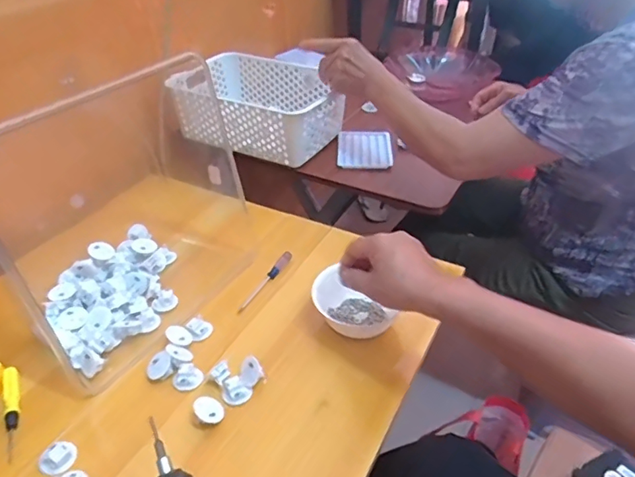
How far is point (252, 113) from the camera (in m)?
0.916
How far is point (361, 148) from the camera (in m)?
0.928
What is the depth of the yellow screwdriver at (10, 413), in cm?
54.6
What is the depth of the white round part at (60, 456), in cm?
50.4
